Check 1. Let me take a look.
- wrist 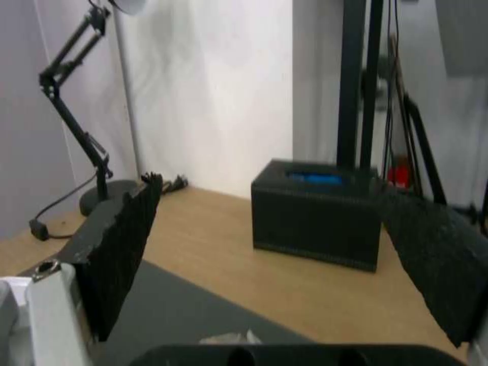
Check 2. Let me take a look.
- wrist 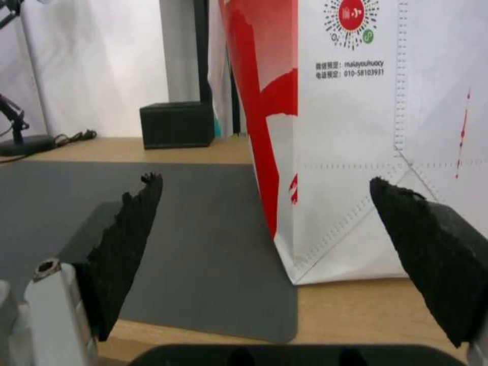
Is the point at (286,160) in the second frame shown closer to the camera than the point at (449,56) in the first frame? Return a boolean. True
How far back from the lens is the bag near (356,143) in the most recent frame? 22.1 cm.
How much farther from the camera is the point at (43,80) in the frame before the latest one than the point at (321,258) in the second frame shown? 37.3 cm.
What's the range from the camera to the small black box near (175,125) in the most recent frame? 72.7 cm.
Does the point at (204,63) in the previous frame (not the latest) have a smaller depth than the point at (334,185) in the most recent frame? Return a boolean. False
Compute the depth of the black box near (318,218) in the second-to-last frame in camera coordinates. 37.8 cm.
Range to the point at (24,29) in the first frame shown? 83.2 cm.
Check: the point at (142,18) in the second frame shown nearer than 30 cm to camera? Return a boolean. False
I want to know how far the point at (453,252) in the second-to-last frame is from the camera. 7.5 cm.
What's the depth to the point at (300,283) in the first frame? 35.8 cm.
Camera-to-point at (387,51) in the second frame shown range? 20.7 cm.
